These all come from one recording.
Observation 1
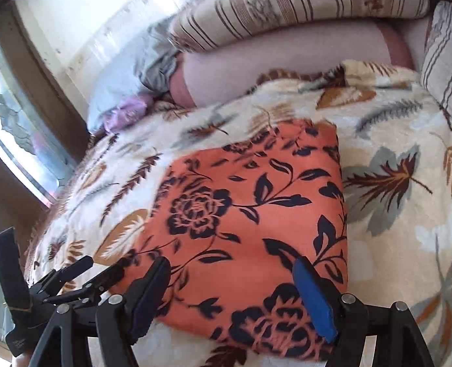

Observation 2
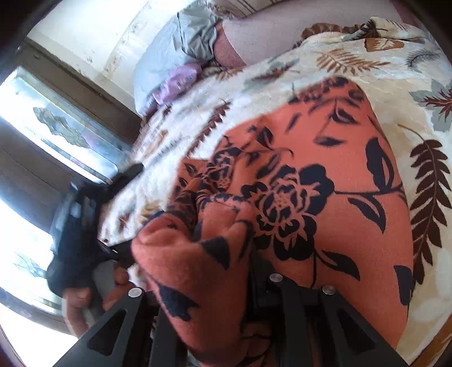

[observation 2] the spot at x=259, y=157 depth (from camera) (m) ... 0.16
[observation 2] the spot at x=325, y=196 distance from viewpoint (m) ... 0.11
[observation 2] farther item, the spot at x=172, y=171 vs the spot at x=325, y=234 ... spot at x=172, y=171
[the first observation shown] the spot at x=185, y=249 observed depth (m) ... 0.17
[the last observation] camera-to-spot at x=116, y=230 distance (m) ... 0.39
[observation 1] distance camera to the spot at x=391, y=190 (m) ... 0.17
